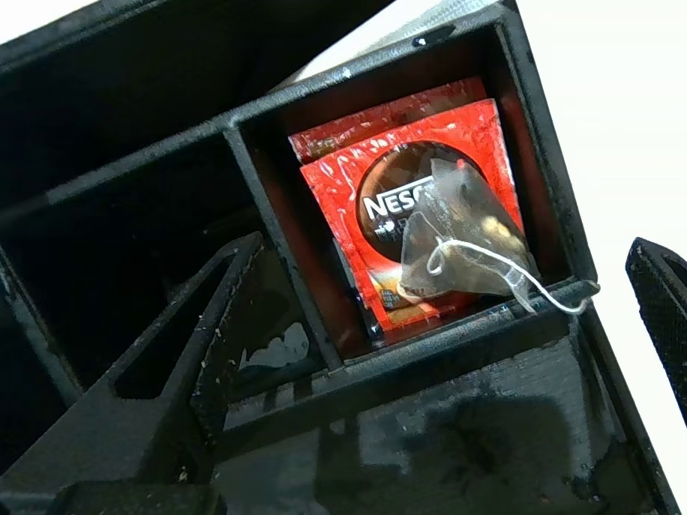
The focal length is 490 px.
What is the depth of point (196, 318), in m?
0.10
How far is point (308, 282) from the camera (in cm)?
14.5
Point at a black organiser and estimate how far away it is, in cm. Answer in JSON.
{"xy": [408, 353], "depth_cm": 14.6}
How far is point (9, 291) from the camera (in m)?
0.14
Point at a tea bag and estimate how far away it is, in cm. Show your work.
Pixel: (464, 240)
Endpoints: (405, 227), (523, 238)
Apparent span = √((523 - 405)² + (238 - 227)²) = 119 px
Real span ≈ 3.9 cm
Distance = focal length · real span / apparent span = 490 · 3.9 / 119 = 16.1 cm
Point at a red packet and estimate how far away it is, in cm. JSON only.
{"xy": [385, 194], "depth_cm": 16.1}
